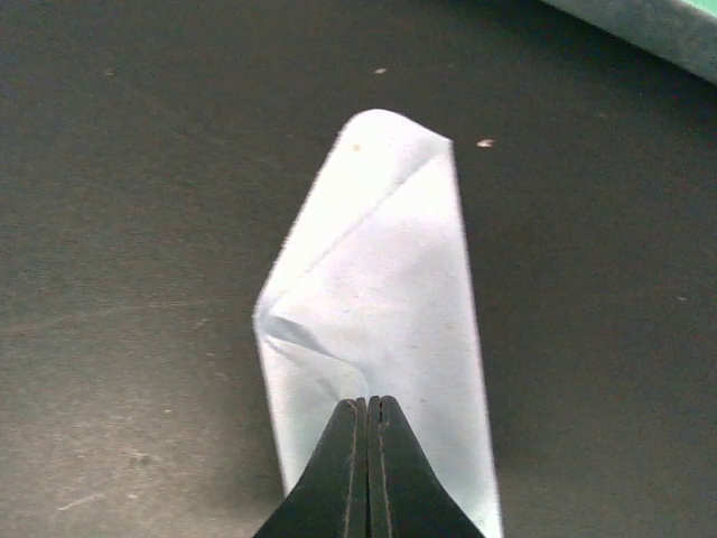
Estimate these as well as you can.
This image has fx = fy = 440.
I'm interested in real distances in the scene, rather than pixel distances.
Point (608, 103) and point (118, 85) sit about one hundred twenty-two millimetres from each other.
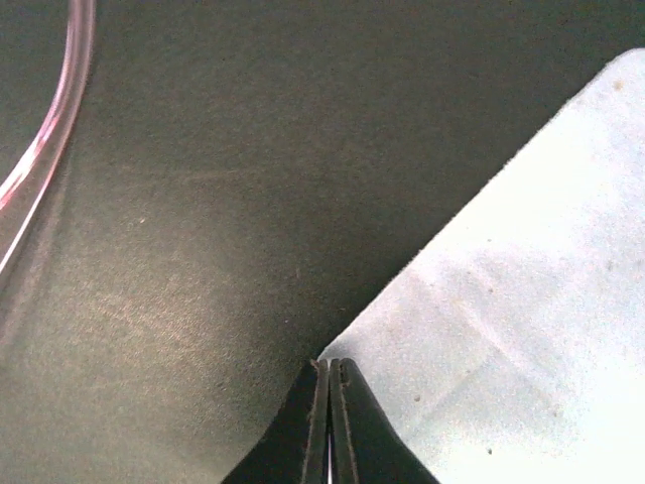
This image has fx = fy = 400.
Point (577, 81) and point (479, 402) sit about seventy-seven millimetres from each other.
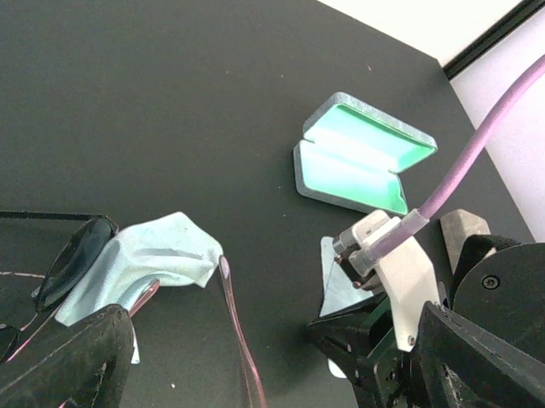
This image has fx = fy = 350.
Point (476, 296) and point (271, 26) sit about four hundred sixty-seven millimetres from each other.
